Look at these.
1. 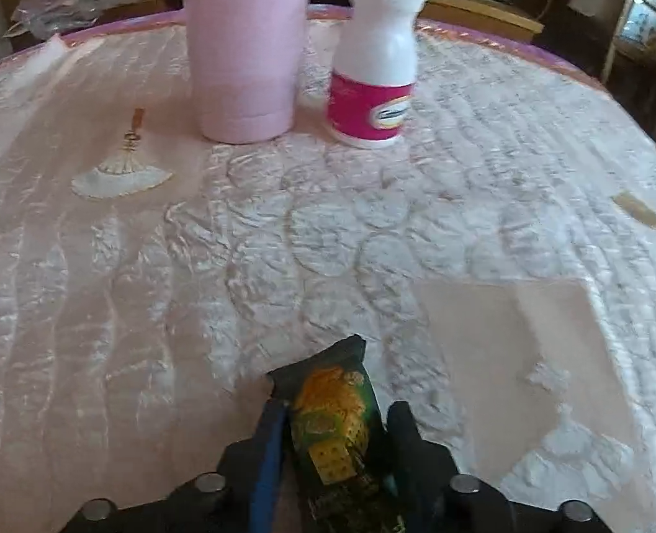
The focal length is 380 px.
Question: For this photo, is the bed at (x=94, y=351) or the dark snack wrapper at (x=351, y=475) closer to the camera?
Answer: The dark snack wrapper

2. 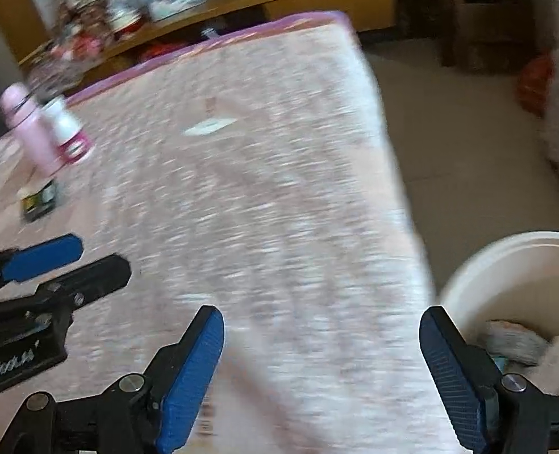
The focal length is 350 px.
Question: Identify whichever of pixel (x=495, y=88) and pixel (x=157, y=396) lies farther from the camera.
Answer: Pixel (x=495, y=88)

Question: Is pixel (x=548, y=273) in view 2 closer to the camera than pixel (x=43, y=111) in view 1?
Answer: No

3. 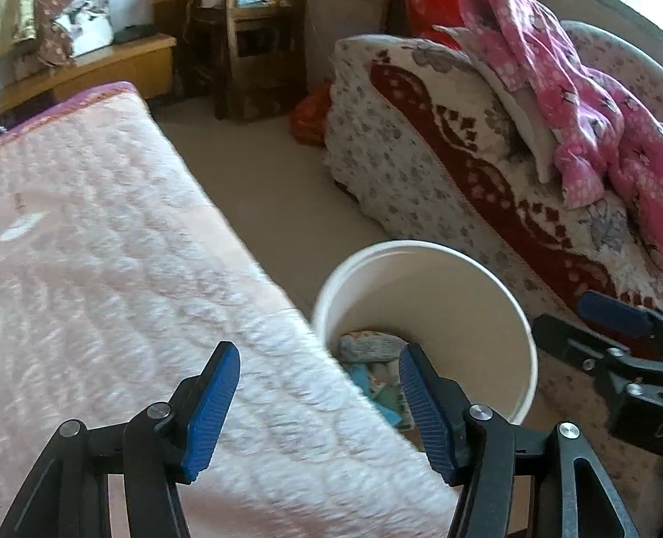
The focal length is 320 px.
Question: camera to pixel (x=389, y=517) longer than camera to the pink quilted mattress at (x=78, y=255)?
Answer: No

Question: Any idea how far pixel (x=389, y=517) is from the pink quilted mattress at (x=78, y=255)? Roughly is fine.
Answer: Approximately 30 cm

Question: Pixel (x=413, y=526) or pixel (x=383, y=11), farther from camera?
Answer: Pixel (x=383, y=11)

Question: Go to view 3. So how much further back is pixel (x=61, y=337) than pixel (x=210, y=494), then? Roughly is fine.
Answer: Approximately 4 cm

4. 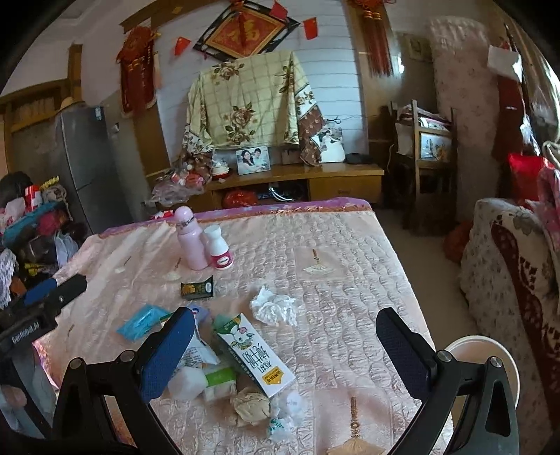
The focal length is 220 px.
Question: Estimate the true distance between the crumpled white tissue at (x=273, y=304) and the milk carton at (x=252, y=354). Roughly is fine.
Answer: Approximately 12 cm

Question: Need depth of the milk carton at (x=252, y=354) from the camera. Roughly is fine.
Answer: Approximately 26 cm

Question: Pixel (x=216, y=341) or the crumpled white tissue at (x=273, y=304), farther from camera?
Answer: The crumpled white tissue at (x=273, y=304)

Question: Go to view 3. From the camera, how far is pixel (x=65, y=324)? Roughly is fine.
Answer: Approximately 17 cm

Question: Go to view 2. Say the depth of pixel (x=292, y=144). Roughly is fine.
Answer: Approximately 36 cm

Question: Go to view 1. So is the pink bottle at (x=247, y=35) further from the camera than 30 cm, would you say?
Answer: No

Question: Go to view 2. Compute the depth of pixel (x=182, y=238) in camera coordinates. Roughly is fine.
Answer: Approximately 31 cm

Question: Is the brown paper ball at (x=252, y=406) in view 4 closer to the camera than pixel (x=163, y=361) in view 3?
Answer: No

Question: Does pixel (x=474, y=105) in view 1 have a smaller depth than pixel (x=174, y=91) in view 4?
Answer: Yes

